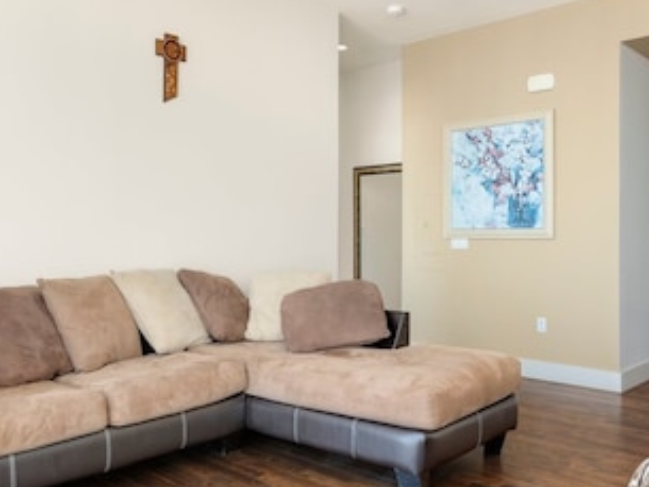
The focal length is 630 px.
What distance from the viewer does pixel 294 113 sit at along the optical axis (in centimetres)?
486

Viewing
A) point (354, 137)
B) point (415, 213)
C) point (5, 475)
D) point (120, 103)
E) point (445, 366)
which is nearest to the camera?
point (5, 475)

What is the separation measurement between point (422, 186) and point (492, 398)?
3036 mm

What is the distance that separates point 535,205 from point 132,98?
3123mm

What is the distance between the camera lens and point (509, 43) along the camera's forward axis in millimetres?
5153

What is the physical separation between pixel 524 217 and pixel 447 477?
2.68 m

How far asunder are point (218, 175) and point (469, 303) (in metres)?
2.46

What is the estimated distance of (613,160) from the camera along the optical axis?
15.1 feet

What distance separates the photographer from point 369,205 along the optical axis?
23.0 ft

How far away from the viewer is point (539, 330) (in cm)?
501

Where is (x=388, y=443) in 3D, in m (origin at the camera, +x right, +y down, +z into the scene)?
(0.27, 0.85, 2.69)

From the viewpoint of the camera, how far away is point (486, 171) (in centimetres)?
529

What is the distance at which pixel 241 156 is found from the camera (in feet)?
14.7

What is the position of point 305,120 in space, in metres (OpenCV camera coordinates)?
(-0.15, -0.97, 4.94)

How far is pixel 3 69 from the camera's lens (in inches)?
130

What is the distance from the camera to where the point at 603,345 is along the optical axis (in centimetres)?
468

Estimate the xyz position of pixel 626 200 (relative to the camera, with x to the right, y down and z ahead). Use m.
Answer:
(2.25, -0.32, 4.68)

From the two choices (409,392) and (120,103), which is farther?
(120,103)

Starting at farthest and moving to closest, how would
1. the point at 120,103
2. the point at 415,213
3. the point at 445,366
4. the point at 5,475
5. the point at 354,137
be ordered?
the point at 354,137 → the point at 415,213 → the point at 120,103 → the point at 445,366 → the point at 5,475

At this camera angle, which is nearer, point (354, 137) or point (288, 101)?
point (288, 101)

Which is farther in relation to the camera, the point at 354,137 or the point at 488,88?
the point at 354,137

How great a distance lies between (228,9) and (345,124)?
281 cm

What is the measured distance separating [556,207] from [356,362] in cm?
264
